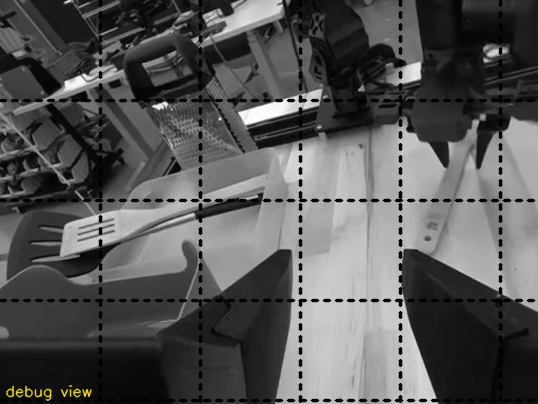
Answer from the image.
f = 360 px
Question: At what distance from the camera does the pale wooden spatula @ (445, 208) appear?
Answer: The pale wooden spatula @ (445, 208) has a depth from the camera of 42.6 cm.

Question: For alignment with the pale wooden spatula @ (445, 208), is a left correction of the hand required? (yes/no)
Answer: no

